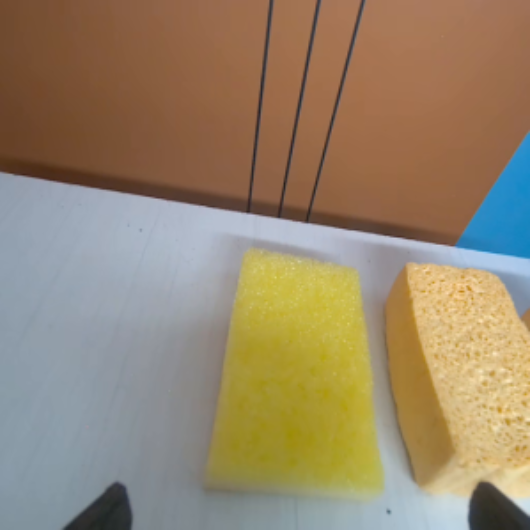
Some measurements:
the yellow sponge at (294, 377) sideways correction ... left 0.002 metres
